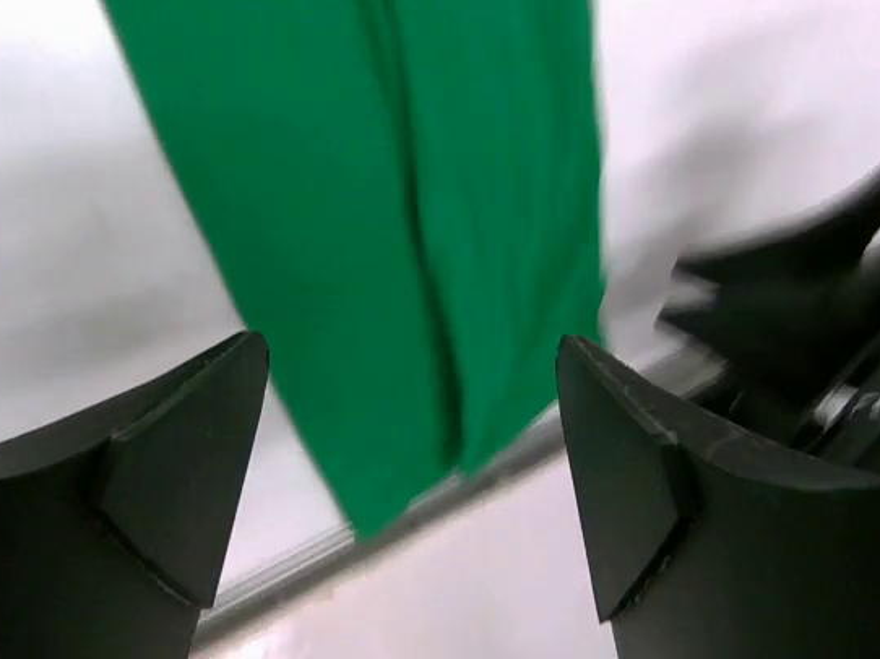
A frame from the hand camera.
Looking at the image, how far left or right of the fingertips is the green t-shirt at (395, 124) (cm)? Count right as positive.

-1.1

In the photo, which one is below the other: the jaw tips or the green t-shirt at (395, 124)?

the jaw tips

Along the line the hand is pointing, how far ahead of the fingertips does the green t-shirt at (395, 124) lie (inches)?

5.6

